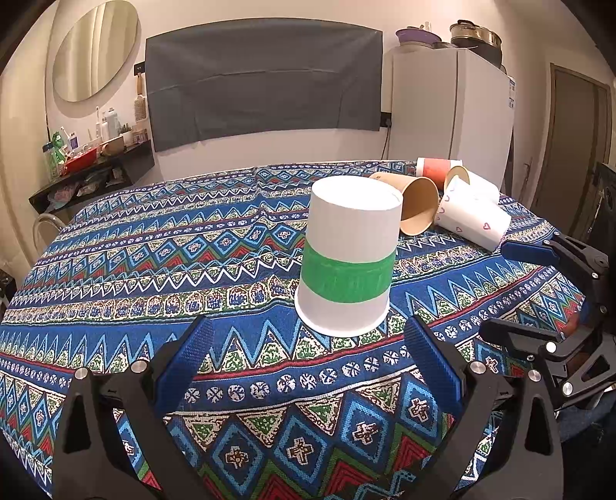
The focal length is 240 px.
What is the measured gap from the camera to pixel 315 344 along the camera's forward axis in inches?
5.91

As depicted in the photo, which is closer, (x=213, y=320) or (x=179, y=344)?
(x=179, y=344)

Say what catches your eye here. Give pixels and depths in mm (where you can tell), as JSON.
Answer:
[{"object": "table", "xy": [154, 239], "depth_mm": 255}, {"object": "fridge", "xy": [450, 112], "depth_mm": 718}, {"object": "green band", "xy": [348, 280]}]

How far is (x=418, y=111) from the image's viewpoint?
903 mm

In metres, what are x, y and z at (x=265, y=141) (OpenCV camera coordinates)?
(-0.201, -0.527, 1.039)

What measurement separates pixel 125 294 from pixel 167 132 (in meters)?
1.036

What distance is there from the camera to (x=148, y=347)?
13.5cm

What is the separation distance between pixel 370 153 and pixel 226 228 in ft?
3.820

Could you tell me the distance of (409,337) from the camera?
10.3 cm

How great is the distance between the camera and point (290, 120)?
39.65 inches

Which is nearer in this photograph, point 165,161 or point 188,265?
point 188,265

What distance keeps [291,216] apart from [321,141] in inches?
37.88

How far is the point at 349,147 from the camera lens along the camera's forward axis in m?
1.162

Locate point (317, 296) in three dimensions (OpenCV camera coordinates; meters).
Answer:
(0.006, 0.028, 0.146)

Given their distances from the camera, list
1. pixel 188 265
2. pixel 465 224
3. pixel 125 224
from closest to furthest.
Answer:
pixel 188 265 < pixel 465 224 < pixel 125 224

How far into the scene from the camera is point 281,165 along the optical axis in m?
0.469

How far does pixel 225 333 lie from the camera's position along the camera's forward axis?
154mm

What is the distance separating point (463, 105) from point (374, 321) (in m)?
0.962
